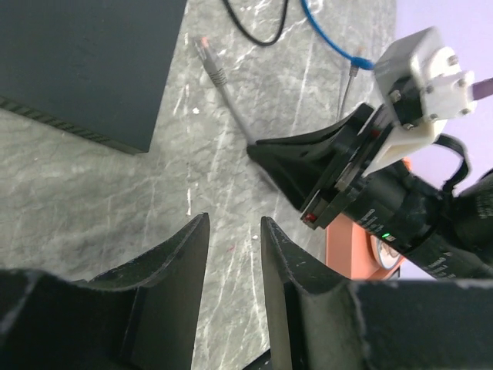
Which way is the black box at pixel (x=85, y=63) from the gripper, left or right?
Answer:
Left.
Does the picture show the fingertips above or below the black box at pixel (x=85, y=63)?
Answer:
Below.
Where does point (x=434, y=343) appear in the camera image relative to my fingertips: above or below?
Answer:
Below.
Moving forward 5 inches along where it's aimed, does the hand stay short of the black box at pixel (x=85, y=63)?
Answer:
No.
